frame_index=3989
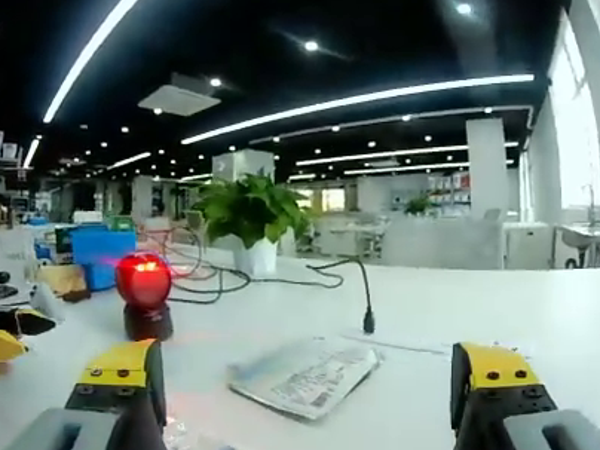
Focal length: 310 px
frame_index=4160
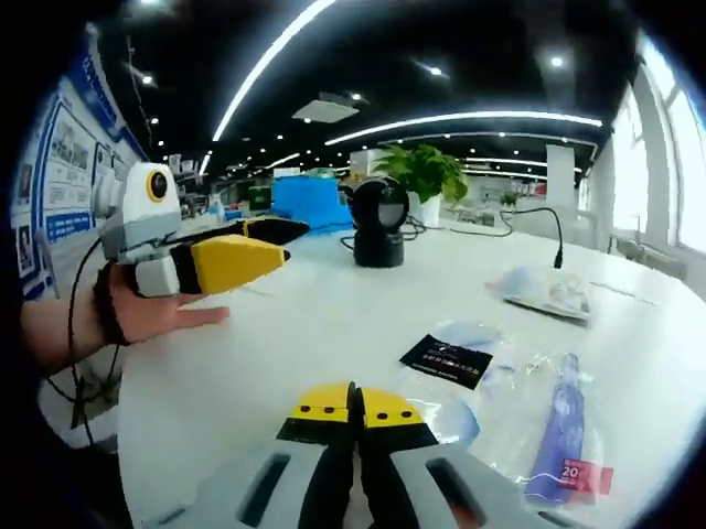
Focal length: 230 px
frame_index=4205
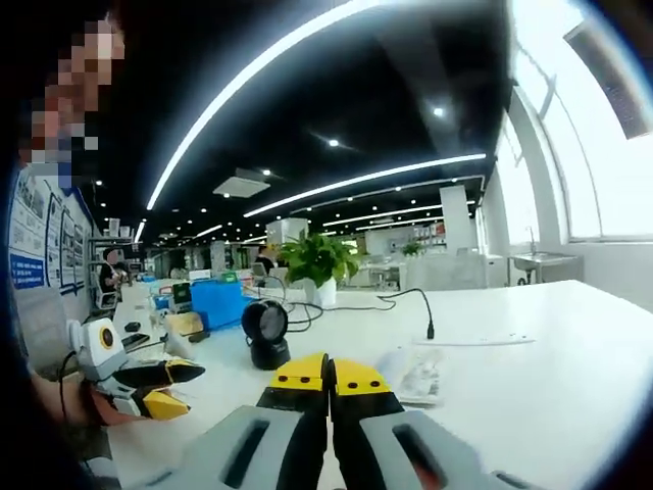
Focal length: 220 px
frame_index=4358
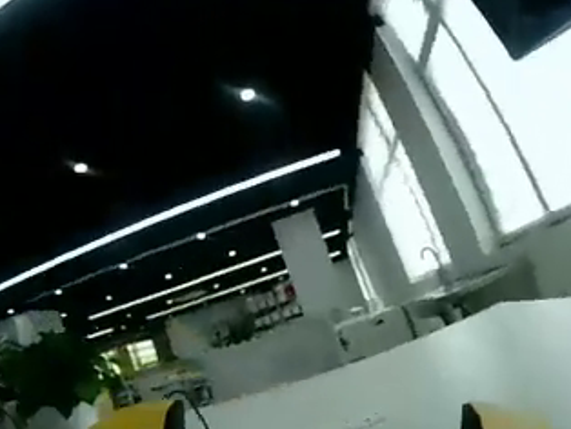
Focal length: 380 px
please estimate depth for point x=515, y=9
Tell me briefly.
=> About 0.49 m from the camera.
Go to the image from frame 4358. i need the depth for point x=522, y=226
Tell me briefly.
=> About 1.58 m.
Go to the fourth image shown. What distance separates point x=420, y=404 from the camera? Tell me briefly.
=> Close to 0.45 m.
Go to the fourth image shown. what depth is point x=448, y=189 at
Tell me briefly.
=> Looks like 2.19 m.
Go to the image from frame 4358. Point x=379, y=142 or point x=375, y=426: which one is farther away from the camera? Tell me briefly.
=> I'd go with point x=379, y=142.
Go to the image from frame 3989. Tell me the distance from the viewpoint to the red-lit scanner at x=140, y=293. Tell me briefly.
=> It's 0.42 m away.
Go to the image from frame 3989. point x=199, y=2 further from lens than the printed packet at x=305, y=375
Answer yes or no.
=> Yes.
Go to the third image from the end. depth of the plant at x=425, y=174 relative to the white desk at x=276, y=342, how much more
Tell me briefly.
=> About 0.56 m further away.
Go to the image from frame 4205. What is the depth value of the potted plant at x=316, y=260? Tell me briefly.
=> 0.86 m, roughly.
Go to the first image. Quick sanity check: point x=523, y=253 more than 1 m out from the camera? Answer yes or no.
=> Yes.
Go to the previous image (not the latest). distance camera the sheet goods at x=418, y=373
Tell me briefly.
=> Around 0.29 m.
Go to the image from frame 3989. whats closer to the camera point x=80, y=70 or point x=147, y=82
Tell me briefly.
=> Point x=80, y=70 is nearer the lens.
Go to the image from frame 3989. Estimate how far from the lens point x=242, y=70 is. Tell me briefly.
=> It's 3.65 m away.
